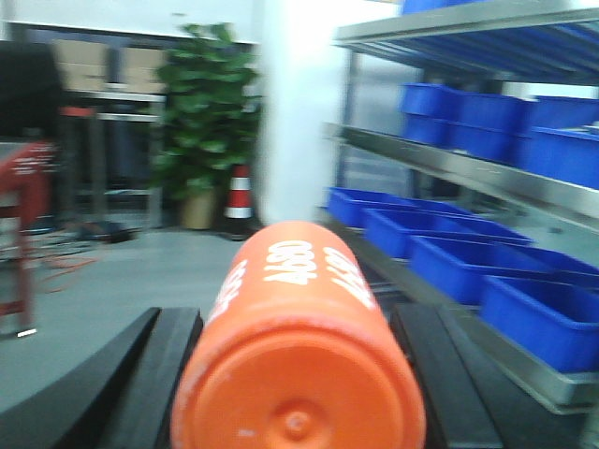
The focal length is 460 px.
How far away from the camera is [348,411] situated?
0.077m

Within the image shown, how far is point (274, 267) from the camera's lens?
106 millimetres

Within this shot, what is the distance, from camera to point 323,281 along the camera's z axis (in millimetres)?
97

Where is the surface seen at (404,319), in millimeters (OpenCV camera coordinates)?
(24, 24, 97)

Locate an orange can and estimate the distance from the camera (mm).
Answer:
(299, 375), 77 mm

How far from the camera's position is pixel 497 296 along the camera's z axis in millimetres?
1402

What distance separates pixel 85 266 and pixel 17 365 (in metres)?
1.132

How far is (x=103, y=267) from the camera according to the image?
317.5cm

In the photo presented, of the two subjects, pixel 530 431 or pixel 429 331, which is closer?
pixel 530 431

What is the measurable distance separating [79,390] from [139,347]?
0.055 feet

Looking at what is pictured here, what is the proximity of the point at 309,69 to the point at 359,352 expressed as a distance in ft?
10.522

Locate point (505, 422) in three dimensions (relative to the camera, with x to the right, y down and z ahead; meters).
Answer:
(0.033, 0.033, 0.071)

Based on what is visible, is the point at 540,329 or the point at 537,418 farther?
the point at 540,329

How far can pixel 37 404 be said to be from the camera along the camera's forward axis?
0.231 ft

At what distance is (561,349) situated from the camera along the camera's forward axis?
120.3 cm

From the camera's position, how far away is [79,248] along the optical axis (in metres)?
3.455

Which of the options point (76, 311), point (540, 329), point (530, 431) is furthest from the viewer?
point (76, 311)

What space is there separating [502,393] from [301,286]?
39 millimetres
